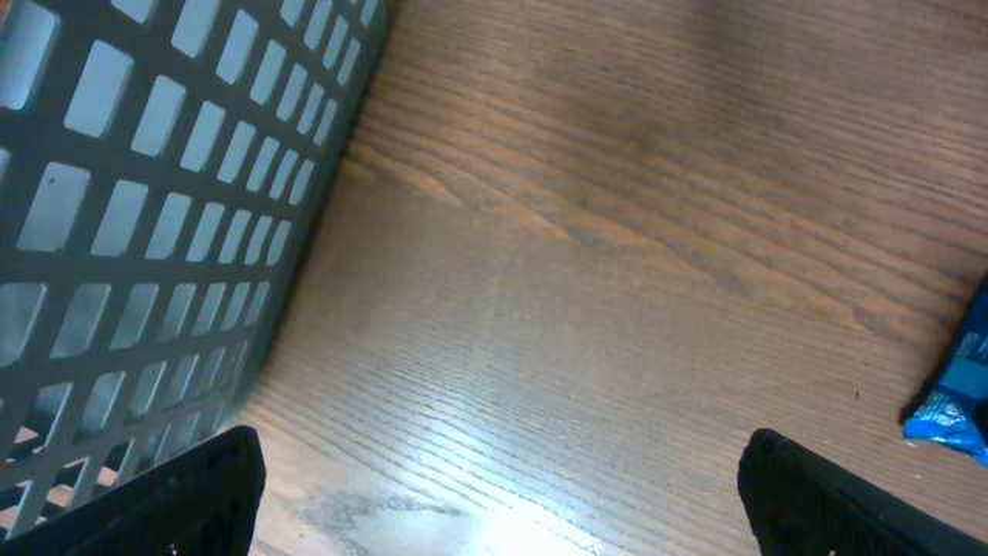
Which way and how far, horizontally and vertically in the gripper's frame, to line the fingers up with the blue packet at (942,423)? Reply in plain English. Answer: To center the blue packet at (942,423) on the tool axis, the gripper moves 24.0 cm to the right and 11.5 cm down.
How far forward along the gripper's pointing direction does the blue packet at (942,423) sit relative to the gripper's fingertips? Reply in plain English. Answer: To be level with the blue packet at (942,423), the gripper must still advance 13.6 cm.
